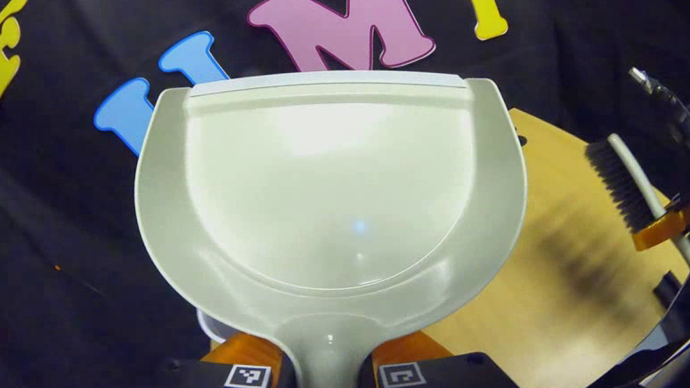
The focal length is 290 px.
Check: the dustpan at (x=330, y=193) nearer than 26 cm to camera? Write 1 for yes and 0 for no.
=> 1
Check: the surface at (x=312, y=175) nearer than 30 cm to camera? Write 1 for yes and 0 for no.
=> 1
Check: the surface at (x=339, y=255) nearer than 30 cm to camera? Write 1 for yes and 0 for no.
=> 1
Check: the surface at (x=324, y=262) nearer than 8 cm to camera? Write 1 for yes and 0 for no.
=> 0
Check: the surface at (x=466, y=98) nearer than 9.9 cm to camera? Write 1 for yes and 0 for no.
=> 0
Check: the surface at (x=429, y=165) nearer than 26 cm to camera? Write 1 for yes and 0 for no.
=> 1
